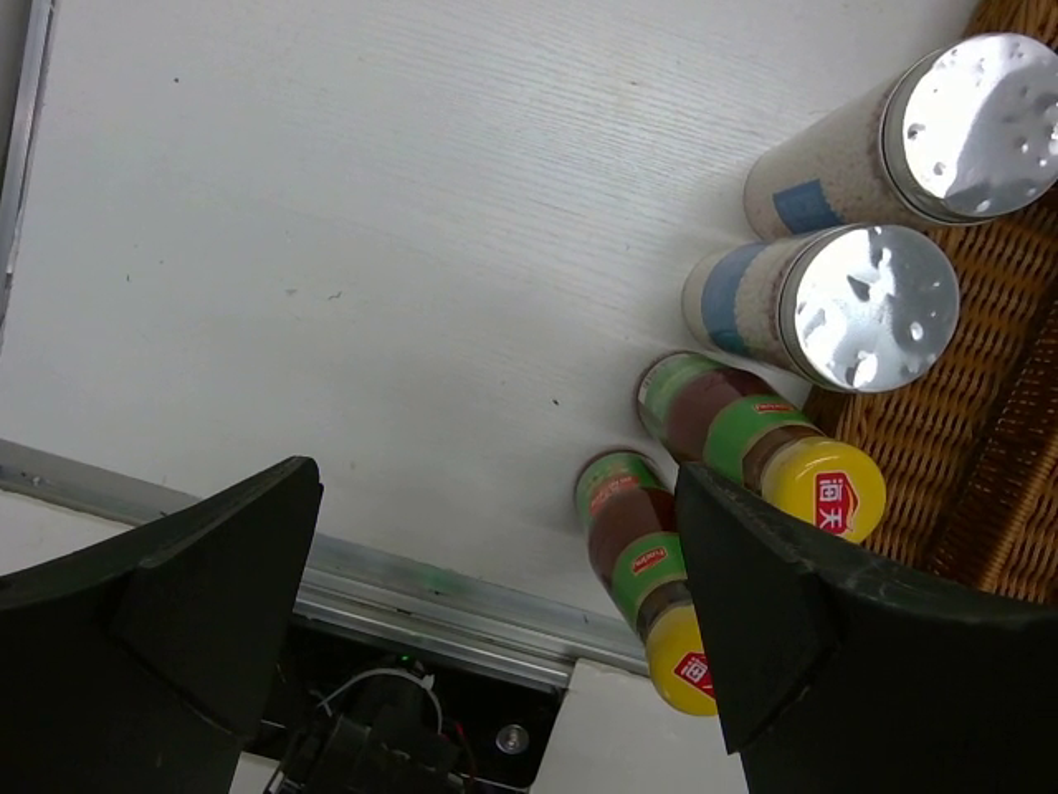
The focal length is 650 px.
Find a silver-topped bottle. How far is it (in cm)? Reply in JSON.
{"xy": [850, 306], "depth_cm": 21.5}
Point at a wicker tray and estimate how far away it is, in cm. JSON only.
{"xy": [964, 442], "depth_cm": 37.0}
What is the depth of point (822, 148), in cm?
26.0
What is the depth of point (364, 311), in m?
0.365
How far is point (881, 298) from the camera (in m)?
0.215
